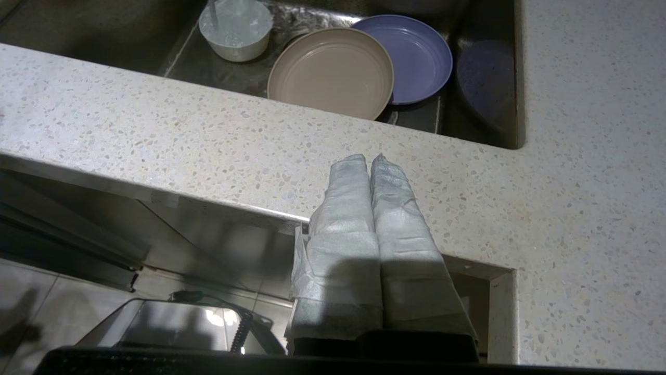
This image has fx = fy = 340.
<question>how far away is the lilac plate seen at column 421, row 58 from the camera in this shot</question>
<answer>21.8 in.</answer>
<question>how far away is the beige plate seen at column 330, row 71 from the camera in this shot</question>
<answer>20.4 in.</answer>
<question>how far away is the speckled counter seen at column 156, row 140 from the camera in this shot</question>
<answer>10.0 in.</answer>
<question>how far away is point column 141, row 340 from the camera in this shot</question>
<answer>28.0 in.</answer>
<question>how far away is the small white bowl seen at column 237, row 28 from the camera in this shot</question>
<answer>21.6 in.</answer>
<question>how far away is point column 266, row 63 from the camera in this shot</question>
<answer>22.3 in.</answer>
